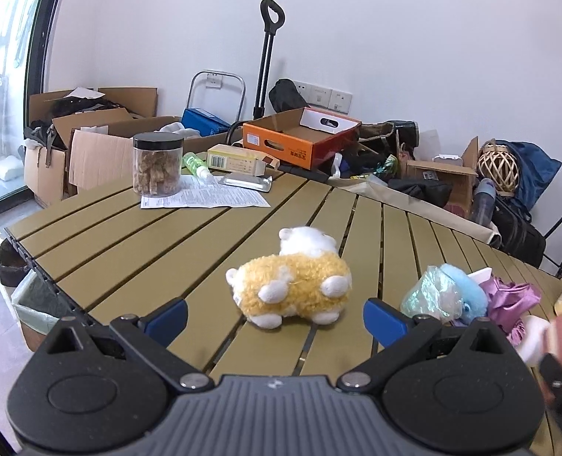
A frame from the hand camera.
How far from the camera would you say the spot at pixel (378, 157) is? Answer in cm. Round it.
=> 70 centimeters.
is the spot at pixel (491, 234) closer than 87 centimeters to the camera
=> Yes.
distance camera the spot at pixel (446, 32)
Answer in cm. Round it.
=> 77 centimeters.
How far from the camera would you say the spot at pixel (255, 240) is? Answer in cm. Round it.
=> 35 centimeters.
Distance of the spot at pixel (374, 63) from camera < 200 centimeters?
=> Yes.
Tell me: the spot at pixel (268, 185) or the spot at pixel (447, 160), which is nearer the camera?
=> The spot at pixel (268, 185).
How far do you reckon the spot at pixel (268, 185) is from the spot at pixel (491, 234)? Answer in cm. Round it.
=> 57 centimeters.
